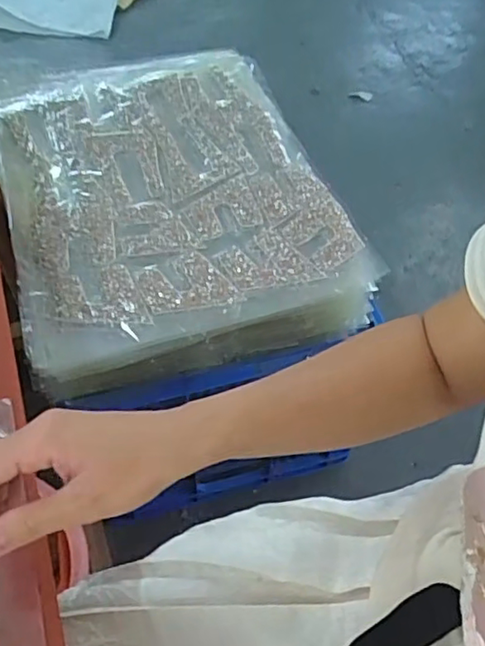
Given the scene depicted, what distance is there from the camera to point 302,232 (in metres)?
0.783

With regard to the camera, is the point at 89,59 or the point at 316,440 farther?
the point at 89,59

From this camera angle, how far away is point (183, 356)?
0.760m

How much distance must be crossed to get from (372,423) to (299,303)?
310mm

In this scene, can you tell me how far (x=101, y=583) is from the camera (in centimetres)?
48.6

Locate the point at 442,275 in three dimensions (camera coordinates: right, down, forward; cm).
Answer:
(47.8, -11.5, 144.2)

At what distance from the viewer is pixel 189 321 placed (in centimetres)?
69.6

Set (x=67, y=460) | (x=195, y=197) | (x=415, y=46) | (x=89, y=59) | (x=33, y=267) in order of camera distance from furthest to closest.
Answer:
1. (x=415, y=46)
2. (x=89, y=59)
3. (x=195, y=197)
4. (x=33, y=267)
5. (x=67, y=460)

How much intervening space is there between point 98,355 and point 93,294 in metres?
0.084

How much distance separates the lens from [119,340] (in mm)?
677

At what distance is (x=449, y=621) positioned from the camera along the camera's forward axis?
13.40 inches

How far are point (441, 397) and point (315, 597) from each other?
6.97 inches

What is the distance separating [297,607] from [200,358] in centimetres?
38.0

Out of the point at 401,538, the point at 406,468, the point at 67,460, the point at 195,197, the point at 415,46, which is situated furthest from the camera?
the point at 415,46

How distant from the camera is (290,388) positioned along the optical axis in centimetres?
39.2

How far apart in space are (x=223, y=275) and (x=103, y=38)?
55.27 inches

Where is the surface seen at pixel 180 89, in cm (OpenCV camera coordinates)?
(-9.7, -36.8, 96.0)

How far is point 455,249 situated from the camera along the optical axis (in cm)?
146.8

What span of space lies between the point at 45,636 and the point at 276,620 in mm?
167

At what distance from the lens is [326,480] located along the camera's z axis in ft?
1.822

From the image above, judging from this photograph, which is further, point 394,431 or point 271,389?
point 394,431

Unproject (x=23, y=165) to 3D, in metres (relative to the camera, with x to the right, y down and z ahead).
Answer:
(-0.303, -0.218, 0.843)
